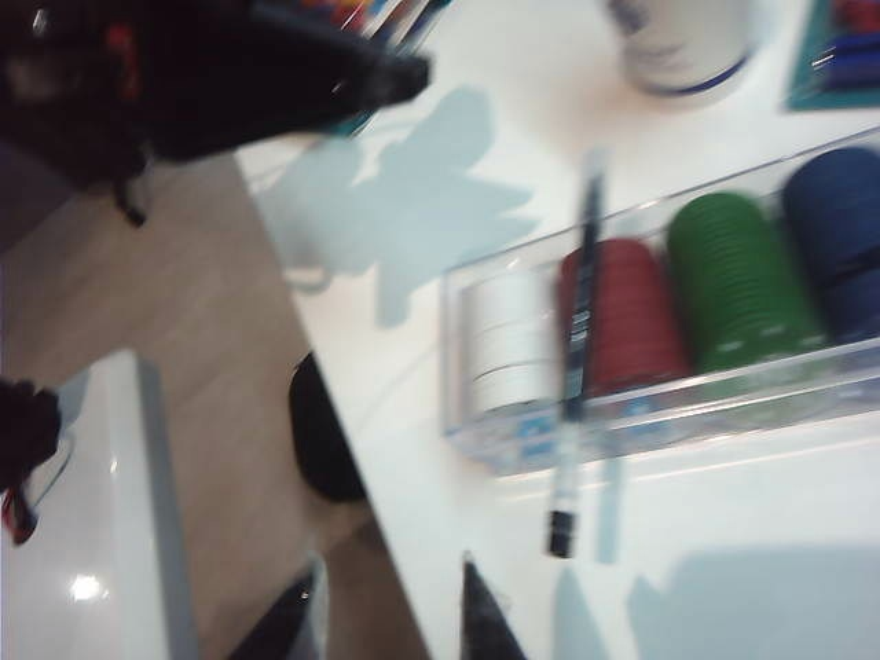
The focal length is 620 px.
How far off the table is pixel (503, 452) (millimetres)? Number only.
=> 15
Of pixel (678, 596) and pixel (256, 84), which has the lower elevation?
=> pixel (678, 596)
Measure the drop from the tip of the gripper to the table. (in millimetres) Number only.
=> 129
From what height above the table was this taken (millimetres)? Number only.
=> 213
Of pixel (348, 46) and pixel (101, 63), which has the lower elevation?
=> pixel (348, 46)
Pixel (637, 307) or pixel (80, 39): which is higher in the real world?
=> pixel (80, 39)
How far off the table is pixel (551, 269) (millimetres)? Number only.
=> 28
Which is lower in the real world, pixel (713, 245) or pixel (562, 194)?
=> pixel (562, 194)
